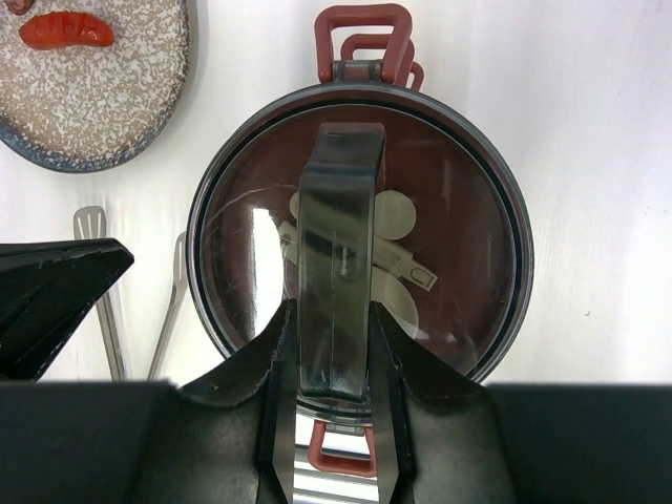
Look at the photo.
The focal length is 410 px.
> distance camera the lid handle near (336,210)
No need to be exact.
5 in
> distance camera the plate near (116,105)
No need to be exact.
16 in
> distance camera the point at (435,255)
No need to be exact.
7 in
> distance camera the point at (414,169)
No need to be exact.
6 in
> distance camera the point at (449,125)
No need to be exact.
6 in
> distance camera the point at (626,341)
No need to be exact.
15 in
